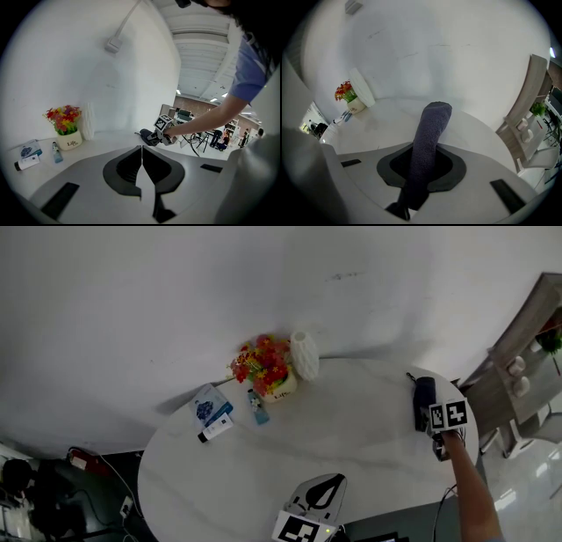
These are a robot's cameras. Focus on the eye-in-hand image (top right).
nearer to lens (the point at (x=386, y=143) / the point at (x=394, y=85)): the point at (x=386, y=143)
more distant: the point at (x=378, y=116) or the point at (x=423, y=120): the point at (x=378, y=116)
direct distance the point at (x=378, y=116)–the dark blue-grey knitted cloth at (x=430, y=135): 9.3 inches
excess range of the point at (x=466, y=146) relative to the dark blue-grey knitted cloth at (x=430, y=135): 0.9 inches
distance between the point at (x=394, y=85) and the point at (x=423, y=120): 10.8 inches
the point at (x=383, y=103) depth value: 11.8 inches
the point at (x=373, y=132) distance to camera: 6.9 inches
